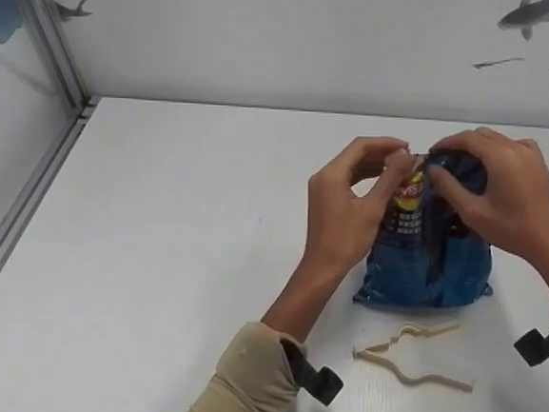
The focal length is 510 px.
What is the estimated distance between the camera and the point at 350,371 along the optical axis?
552mm

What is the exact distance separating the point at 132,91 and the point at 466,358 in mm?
656

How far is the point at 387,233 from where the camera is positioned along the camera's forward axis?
526 millimetres

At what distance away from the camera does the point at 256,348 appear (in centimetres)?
44.1

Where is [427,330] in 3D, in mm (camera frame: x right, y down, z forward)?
(176, 143, 566)

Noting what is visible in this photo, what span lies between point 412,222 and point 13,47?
61.8 centimetres

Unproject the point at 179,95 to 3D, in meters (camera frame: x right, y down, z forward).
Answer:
(-0.153, -0.182, 0.856)

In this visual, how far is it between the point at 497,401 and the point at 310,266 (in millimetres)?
263

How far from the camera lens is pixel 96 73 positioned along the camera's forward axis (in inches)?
34.02

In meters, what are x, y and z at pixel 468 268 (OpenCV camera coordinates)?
(0.221, 0.072, 0.553)

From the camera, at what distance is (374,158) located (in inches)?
19.75

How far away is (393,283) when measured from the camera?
0.56 metres

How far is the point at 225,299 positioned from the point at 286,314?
0.20 m

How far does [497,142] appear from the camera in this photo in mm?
437

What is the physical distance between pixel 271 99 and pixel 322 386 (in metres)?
0.49

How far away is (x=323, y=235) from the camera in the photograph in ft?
1.53

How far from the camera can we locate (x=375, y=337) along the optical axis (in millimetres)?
567
